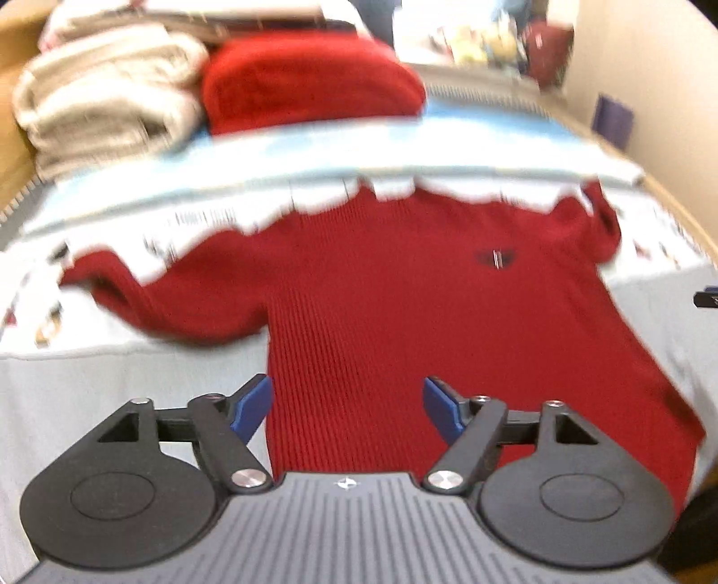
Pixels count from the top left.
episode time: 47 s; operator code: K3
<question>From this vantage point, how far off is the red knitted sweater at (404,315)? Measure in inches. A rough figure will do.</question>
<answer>around 15 in</answer>
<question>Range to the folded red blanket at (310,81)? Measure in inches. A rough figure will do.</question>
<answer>around 26 in</answer>
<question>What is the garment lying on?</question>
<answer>A bed</answer>
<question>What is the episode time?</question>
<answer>47 s</answer>
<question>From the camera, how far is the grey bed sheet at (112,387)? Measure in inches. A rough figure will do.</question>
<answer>around 12 in</answer>
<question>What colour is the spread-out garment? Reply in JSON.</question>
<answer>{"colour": "dark red"}</answer>
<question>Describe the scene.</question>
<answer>A long-sleeved garment is spread out on a bed, with its sleeves stretched to either side. Folded blankets are stacked at the far end of the bed. Two dark gripper jaws with blue parts are visible at the bottom of the view.</answer>
